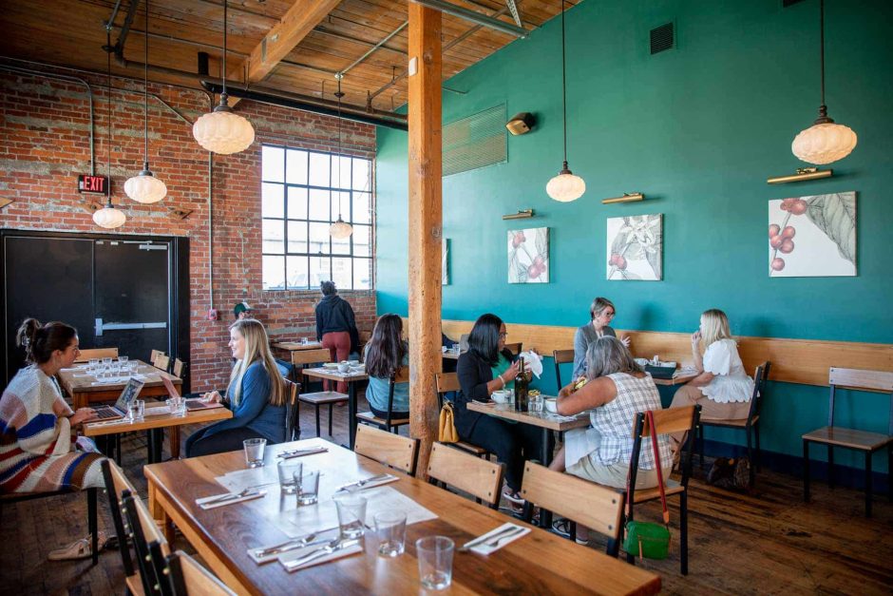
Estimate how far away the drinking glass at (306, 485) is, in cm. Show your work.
Edges: (301, 467), (301, 506)
Actual span: about 13.3 cm
Apparent span = 506 - 467 = 39 px
Focal length: about 580 px
Distance = focal length * actual span / apparent span = 580 * 13.3 / 39 = 197.8 cm
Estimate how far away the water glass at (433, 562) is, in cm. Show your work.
Edges: (436, 535), (436, 590)
Actual span: about 13.5 cm
Apparent span = 590 - 535 = 55 px
Distance = focal length * actual span / apparent span = 580 * 13.5 / 55 = 142.4 cm
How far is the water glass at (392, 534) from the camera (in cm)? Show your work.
Edges: (390, 512), (390, 557)
Actual span: about 12.4 cm
Apparent span = 557 - 512 = 45 px
Distance = focal length * actual span / apparent span = 580 * 12.4 / 45 = 159.8 cm
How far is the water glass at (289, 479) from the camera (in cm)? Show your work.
Edges: (289, 460), (289, 494)
Actual span: about 12.1 cm
Apparent span = 494 - 460 = 34 px
Distance = focal length * actual span / apparent span = 580 * 12.1 / 34 = 206.4 cm
